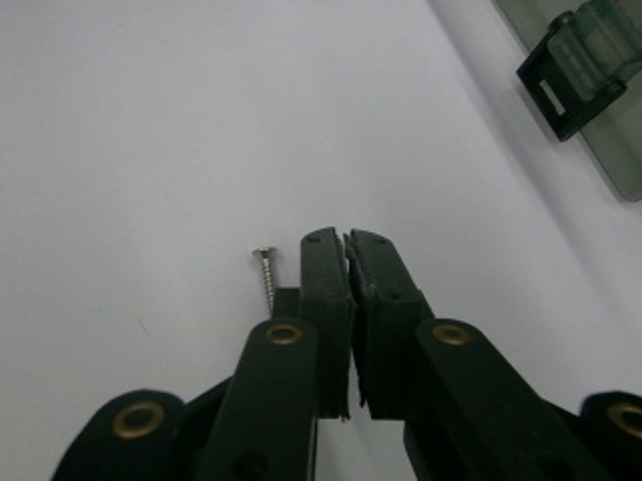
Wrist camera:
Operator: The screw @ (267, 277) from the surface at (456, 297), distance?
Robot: 2.1 in
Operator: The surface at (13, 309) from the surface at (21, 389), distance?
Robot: 0.9 in
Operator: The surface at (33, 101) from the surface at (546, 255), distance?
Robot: 6.6 in
